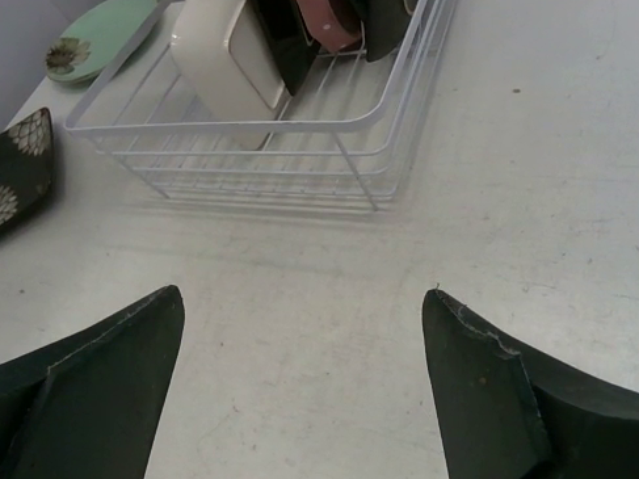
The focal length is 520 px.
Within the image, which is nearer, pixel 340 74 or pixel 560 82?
pixel 560 82

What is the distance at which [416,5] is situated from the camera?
48.9cm

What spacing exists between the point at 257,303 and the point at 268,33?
0.799ft

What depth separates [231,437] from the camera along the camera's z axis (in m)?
0.370

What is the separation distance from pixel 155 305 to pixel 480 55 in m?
0.460

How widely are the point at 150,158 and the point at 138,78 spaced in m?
0.174

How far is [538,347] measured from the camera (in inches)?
13.01

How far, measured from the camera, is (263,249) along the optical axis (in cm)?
45.6

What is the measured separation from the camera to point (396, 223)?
1.386 feet

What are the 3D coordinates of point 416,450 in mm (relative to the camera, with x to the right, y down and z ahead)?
(61, 134, 322)

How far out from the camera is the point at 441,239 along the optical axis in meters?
0.399

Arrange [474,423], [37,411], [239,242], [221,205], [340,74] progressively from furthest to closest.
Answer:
[340,74]
[221,205]
[239,242]
[474,423]
[37,411]

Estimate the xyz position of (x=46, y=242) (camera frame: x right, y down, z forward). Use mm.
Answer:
(-306, 3, 574)

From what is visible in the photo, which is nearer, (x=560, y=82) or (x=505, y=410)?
(x=505, y=410)

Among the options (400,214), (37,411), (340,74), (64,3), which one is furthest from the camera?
(64,3)

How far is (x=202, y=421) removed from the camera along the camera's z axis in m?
0.385

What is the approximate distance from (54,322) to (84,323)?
0.039 m

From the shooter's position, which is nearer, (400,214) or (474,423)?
(474,423)

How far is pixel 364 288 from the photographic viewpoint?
400mm

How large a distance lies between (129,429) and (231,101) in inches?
15.22

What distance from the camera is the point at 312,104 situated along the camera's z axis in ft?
1.774

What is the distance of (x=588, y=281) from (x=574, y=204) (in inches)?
2.56

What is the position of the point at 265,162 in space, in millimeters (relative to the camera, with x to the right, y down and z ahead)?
(-54, -78, 518)
